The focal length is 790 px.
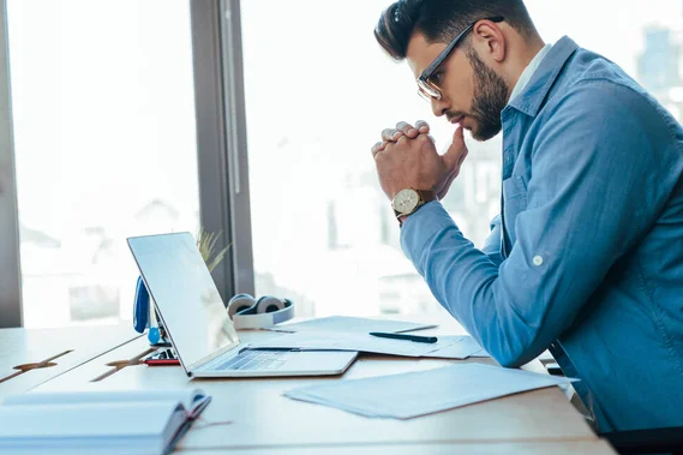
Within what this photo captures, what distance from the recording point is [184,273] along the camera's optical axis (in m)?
1.46

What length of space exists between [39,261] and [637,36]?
90.3 inches

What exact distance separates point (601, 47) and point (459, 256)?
178 centimetres

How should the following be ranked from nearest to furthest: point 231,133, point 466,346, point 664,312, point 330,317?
point 664,312 → point 466,346 → point 330,317 → point 231,133

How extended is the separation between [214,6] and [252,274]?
0.97 m

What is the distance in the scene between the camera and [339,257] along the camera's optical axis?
2.89 m

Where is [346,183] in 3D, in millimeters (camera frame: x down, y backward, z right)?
(-161, -2852, 17)

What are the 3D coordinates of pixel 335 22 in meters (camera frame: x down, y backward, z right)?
(-0.75, -2.87, -0.02)

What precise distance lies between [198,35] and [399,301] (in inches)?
47.4

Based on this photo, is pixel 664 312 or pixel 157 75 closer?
pixel 664 312

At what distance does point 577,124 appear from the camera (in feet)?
3.79

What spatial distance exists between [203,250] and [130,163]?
637 mm

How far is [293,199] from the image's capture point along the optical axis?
2866mm

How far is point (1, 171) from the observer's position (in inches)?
110

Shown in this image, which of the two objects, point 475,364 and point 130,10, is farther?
point 130,10

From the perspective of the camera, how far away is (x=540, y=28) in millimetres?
2754

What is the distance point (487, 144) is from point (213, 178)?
3.25 ft

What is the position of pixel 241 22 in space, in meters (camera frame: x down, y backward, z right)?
(-0.74, -2.83, -0.36)

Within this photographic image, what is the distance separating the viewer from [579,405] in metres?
1.43

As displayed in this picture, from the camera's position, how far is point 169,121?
9.34ft

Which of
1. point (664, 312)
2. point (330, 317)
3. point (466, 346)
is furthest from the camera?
point (330, 317)

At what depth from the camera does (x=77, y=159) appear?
287cm

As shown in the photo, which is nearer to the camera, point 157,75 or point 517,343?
point 517,343
